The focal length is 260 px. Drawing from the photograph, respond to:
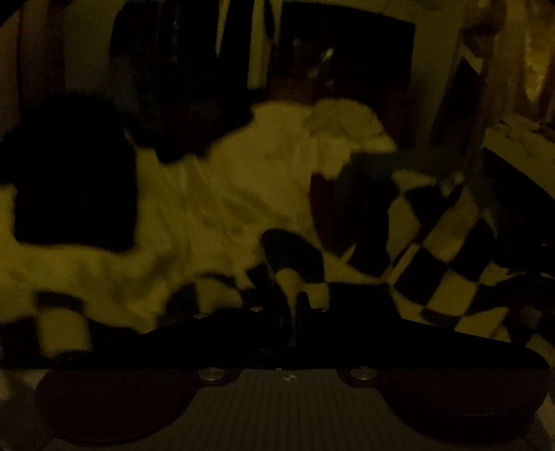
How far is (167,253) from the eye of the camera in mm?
300

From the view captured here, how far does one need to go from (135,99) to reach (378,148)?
66.5 cm

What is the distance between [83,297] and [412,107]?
222.6 cm

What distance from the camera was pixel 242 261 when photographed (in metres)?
0.332

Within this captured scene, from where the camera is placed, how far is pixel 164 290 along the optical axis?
0.898 ft

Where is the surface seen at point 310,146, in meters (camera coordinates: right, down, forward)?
(0.064, -0.248, 0.685)

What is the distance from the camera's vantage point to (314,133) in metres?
0.775

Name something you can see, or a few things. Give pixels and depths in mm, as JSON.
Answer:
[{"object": "large black-and-cream checkered fleece garment", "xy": [434, 278], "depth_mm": 235}, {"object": "dark cabinet", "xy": [347, 62], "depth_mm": 1537}, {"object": "pale rumpled bed sheet", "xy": [225, 180], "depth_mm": 440}]

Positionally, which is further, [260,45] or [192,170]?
[260,45]

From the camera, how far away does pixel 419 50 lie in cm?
144.5

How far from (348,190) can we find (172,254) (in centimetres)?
25.0

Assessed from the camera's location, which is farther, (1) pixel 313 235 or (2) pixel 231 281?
(1) pixel 313 235

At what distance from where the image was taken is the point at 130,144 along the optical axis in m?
0.339

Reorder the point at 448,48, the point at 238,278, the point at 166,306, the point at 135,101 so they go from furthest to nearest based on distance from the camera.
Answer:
the point at 448,48
the point at 135,101
the point at 238,278
the point at 166,306

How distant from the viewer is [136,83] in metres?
0.456

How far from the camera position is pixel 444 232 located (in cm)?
24.8

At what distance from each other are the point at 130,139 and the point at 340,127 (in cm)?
63.5

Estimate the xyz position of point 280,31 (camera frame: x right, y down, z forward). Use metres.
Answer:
(-0.051, -1.464, 1.408)
